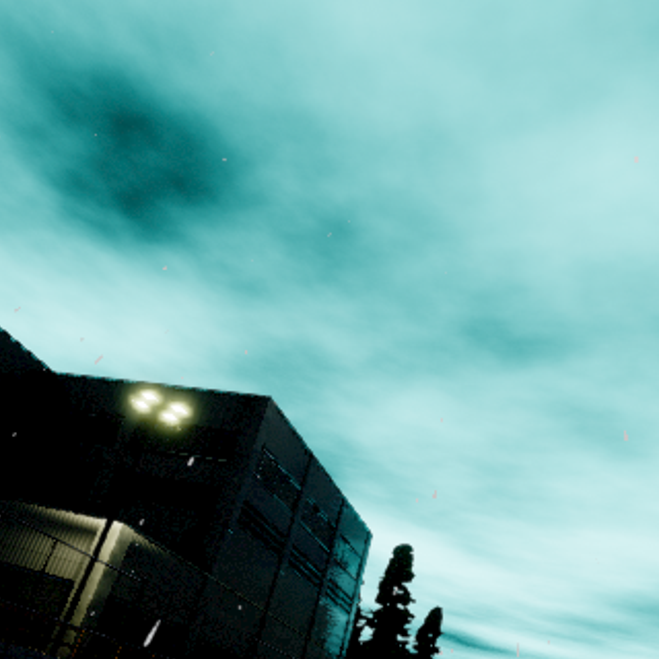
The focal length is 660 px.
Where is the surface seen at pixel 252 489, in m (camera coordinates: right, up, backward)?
(-4.30, -9.01, -36.41)

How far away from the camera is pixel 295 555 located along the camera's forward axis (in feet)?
139

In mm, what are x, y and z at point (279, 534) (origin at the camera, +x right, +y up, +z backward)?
(-3088, -12620, -39923)

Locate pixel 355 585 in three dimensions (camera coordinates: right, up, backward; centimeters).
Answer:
(206, -2118, -5380)

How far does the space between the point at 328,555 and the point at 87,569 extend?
87.3 feet

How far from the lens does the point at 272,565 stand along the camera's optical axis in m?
39.4

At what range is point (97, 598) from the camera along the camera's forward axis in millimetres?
24971

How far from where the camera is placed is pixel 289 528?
135ft

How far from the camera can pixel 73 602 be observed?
911 inches

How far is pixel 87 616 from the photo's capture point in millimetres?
24516

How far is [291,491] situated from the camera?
41521 mm

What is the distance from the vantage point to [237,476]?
34962mm

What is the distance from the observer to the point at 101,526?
26.2 m
